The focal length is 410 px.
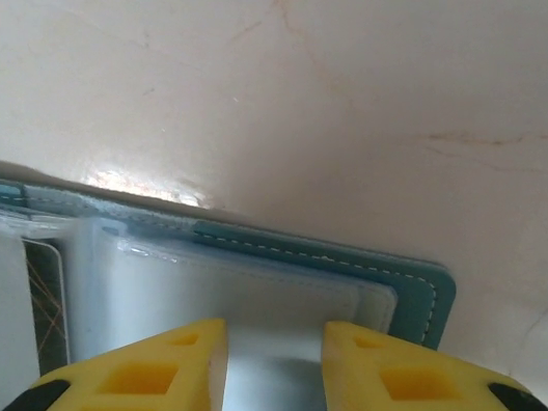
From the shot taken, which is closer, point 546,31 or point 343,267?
point 546,31

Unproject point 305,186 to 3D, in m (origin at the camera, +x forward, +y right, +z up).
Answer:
(0.086, 0.007, 0.004)

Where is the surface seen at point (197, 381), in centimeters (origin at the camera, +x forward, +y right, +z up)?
(6.6, -1.2, -2.8)

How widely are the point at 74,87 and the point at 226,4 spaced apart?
0.038 meters

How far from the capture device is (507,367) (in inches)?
3.69

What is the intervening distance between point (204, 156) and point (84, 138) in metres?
0.028

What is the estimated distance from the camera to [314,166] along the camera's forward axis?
3.31 inches

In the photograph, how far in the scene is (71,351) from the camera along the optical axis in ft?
0.344

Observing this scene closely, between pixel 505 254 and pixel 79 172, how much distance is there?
0.095 meters

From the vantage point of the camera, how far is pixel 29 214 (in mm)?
95

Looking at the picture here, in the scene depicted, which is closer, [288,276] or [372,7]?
[372,7]

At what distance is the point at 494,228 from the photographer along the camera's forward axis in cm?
8.2

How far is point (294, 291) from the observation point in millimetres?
92

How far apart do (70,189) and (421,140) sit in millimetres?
80

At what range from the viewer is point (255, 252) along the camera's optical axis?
0.092m

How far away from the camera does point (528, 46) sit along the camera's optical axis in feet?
0.227

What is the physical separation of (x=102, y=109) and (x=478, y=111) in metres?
0.076

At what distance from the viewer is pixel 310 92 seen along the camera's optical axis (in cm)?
7.9

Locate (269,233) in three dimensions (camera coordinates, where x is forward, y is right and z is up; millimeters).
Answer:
(91, -1, -6)

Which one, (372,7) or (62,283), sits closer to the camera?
(372,7)

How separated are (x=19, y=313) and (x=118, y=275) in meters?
0.030
